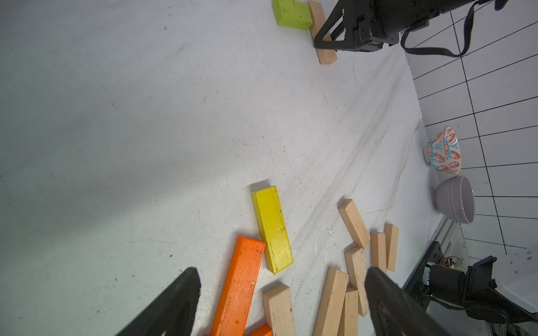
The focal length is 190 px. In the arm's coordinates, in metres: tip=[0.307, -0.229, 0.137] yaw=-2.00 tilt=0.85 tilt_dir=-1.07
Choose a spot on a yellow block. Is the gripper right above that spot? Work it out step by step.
Yellow block: pixel (266, 198)
Spot straight below the gripper: (212, 240)
Error right in the picture: about 0.055 m
Error up in the picture: about 0.039 m
Picture right, in the arm's axes = (cos(yaw), sin(yaw)) = (cos(-2.00), sin(-2.00)) = (-0.416, -0.909)
Picture up, in the arm's axes = (-sin(yaw), cos(yaw)) = (0.909, -0.416)
Move = error right * picture right + error up * picture up = 0.055 * (-0.416, -0.909) + 0.039 * (0.909, -0.416) = (0.013, -0.066) m
Target = tip + move = (0.307, -0.229) + (0.013, -0.066) = (0.320, -0.295) m
Length of the move = sqrt(0.013^2 + (-0.066)^2) = 0.067 m
Lined up (within 0.02 m)? 0.067 >= 0.02, so no
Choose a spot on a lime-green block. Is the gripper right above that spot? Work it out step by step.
Lime-green block: pixel (292, 12)
Spot straight below the gripper: (212, 240)
Error right in the picture: about 0.088 m
Error up in the picture: about 0.286 m
Picture right, in the arm's axes = (cos(yaw), sin(yaw)) = (cos(-2.00), sin(-2.00)) = (-0.416, -0.909)
Picture up, in the arm's axes = (-sin(yaw), cos(yaw)) = (0.909, -0.416)
Move = error right * picture right + error up * picture up = 0.088 * (-0.416, -0.909) + 0.286 * (0.909, -0.416) = (0.223, -0.199) m
Target = tip + move = (0.307, -0.229) + (0.223, -0.199) = (0.530, -0.428) m
Length of the move = sqrt(0.223^2 + (-0.199)^2) = 0.299 m
Lined up (within 0.02 m)? 0.299 >= 0.02, so no
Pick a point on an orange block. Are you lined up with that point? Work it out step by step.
Orange block: pixel (239, 284)
Spot straight below the gripper: (212, 240)
Error right in the picture: about 0.026 m
Error up in the picture: about -0.039 m
Picture right, in the arm's axes = (cos(yaw), sin(yaw)) = (cos(-2.00), sin(-2.00)) = (-0.416, -0.909)
Picture up, in the arm's axes = (-sin(yaw), cos(yaw)) = (0.909, -0.416)
Move = error right * picture right + error up * picture up = 0.026 * (-0.416, -0.909) + (-0.039) * (0.909, -0.416) = (-0.046, -0.007) m
Target = tip + move = (0.307, -0.229) + (-0.046, -0.007) = (0.261, -0.236) m
Length of the move = sqrt((-0.046)^2 + (-0.007)^2) = 0.047 m
Lined up (within 0.02 m)? 0.047 >= 0.02, so no
